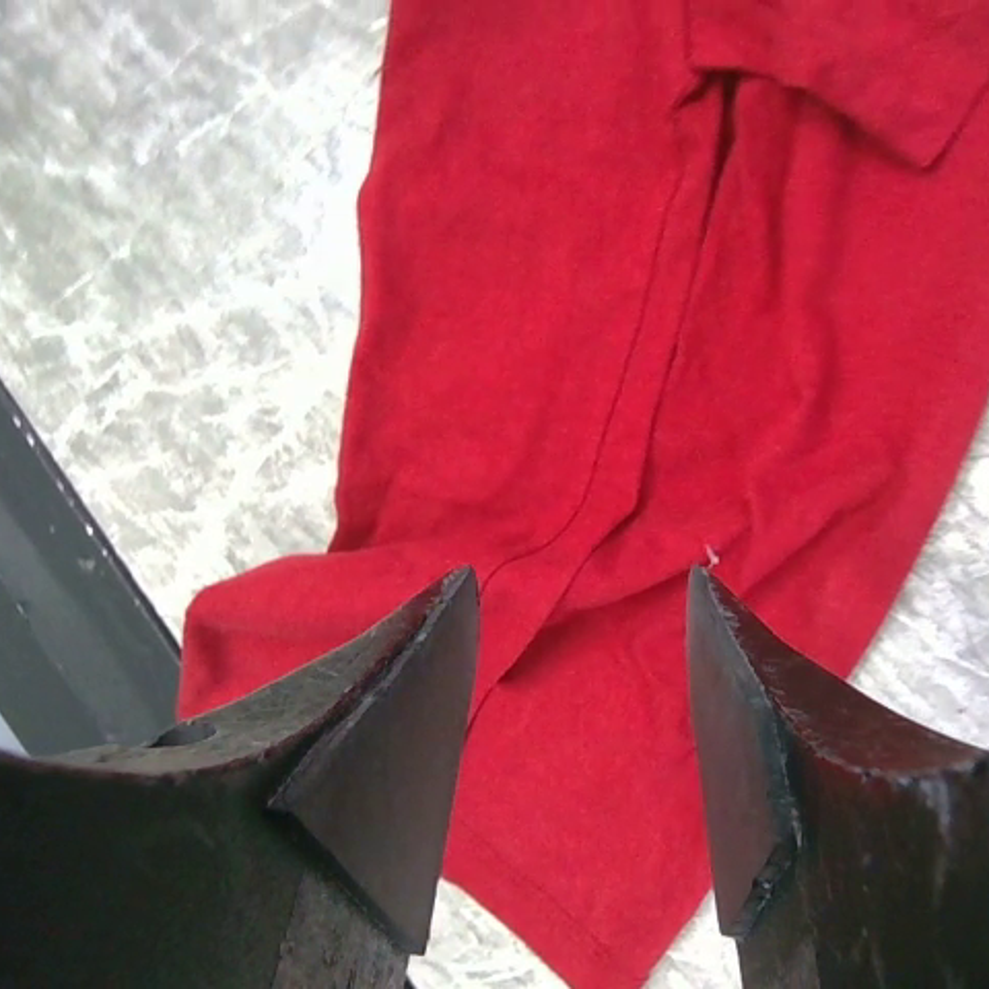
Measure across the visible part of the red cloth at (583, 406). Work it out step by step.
Physical size ≈ 21.7 cm
Edges: (362, 332), (930, 524)
Apparent size = √((930 - 362)² + (524 - 332)²) = 600 px
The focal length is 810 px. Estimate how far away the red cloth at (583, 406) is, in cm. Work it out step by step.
Distance = focal length · physical size / apparent size = 810 · 21.7 / 600 = 29.3 cm
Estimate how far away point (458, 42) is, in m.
0.29
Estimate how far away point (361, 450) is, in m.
0.32
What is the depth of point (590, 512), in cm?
29.5
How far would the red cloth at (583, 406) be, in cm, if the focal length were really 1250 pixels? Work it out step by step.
Distance = focal length · physical size / apparent size = 1250 · 21.7 / 600 = 45.2 cm
